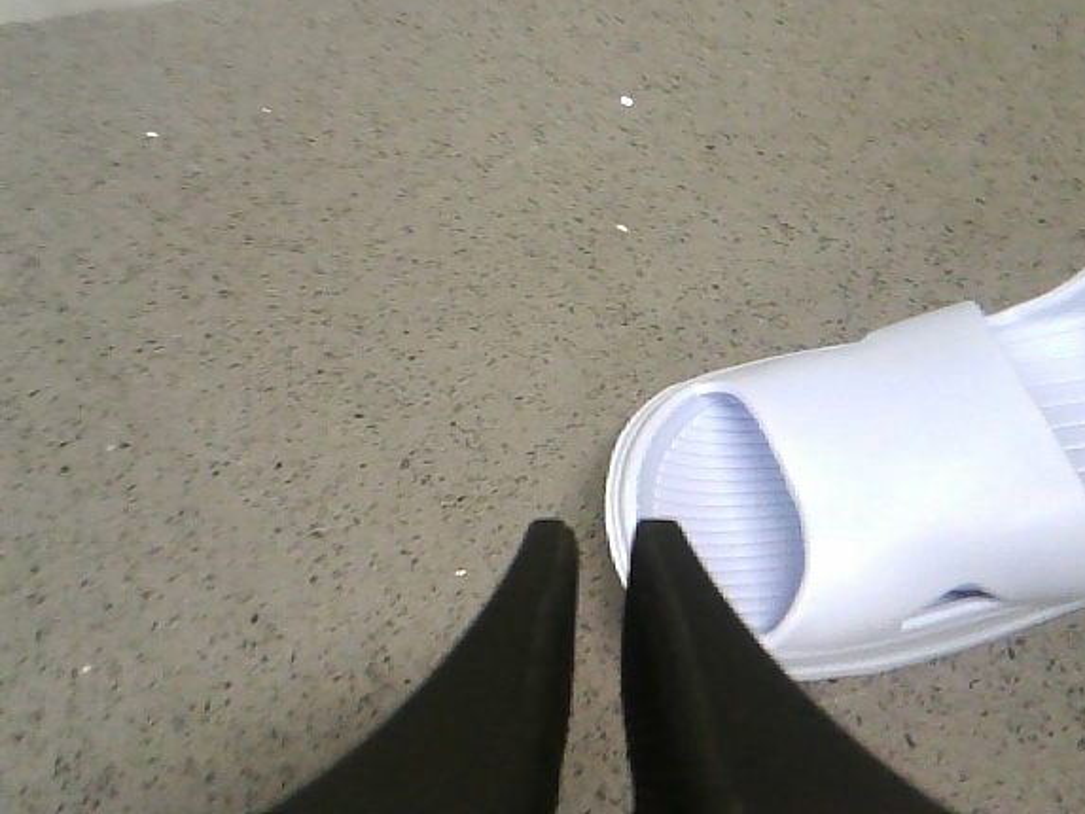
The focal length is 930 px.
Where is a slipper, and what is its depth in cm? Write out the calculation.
Pixel: (911, 493)
Edges: (889, 326), (986, 641)
Size in pixels = sqrt((986 - 889)**2 + (641 - 326)**2) = 330 px
Physical size ~ 9.4 cm
Depth = focal length * physical size / size in pixels = 930 * 9.4 / 330 = 26.5 cm
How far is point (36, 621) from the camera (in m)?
0.270
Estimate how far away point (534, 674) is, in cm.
7.9
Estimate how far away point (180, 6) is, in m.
0.438
